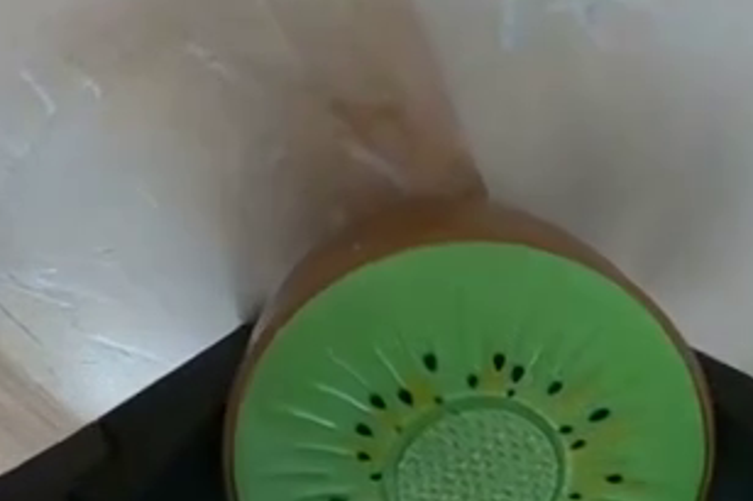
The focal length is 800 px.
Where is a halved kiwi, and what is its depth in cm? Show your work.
Location: (473, 436)
Edges: (231, 444), (707, 444)
Size in pixels = 707 - 231 = 476 px
Actual size ≈ 4.7 cm
Distance = focal length · actual size / size in pixels = 800 · 4.7 / 476 = 7.9 cm
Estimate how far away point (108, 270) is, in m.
0.098
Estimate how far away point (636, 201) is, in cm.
10.1
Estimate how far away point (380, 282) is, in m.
0.073
